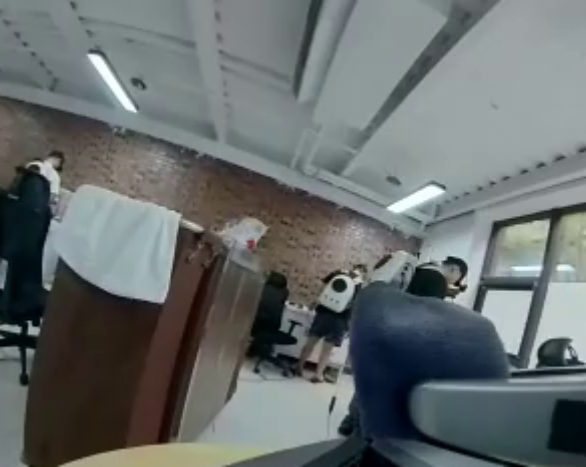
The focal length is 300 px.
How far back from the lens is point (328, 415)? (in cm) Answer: Approximately 211.3 cm
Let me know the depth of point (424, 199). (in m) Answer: Approximately 3.233 m
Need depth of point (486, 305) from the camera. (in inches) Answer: Approximately 117.4 in
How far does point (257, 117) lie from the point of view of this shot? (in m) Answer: Approximately 3.803 m
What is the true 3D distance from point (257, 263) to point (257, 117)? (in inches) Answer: Approximately 108.1 in
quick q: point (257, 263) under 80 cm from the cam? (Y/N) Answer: N
